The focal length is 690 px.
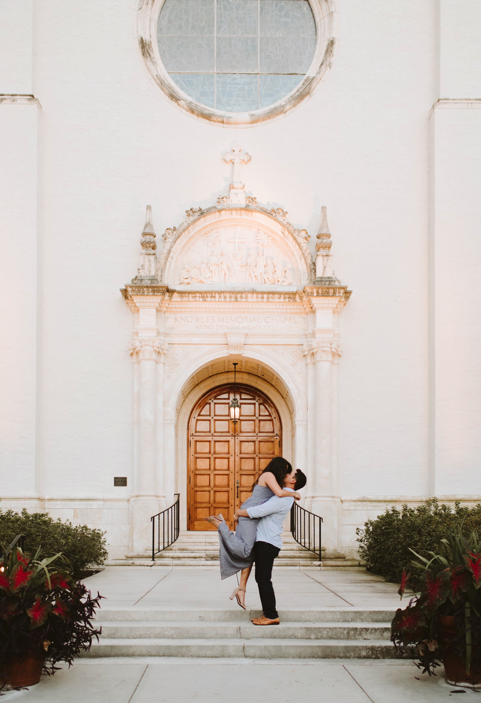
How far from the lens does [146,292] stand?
12.7 metres

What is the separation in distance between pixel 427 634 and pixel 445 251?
29.3ft

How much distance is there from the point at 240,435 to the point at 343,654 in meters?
8.48

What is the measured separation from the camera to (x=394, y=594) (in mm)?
8562

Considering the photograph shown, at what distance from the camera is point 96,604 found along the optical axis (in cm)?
668

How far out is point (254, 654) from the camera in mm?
6332

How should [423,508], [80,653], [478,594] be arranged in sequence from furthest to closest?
1. [423,508]
2. [80,653]
3. [478,594]

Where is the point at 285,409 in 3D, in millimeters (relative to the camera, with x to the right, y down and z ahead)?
(974, 1253, 14734)

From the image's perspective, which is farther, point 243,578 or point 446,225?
point 446,225

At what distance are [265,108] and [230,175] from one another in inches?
63.2

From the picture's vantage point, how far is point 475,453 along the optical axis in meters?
12.6

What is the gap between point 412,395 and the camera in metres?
13.0

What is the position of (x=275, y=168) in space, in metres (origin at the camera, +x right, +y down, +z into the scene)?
(0.70, -3.63, 13.60)

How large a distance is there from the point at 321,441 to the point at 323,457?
1.01 feet

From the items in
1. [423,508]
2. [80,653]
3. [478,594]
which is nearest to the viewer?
[478,594]

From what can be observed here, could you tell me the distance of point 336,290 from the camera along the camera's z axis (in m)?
12.8

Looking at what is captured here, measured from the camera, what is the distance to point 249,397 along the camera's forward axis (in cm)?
1513

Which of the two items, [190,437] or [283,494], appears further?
[190,437]

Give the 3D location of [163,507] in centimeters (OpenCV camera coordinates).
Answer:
(-142, 290, 1270)

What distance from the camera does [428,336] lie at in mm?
13141

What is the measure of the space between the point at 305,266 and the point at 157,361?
133 inches

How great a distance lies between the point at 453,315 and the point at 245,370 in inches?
175
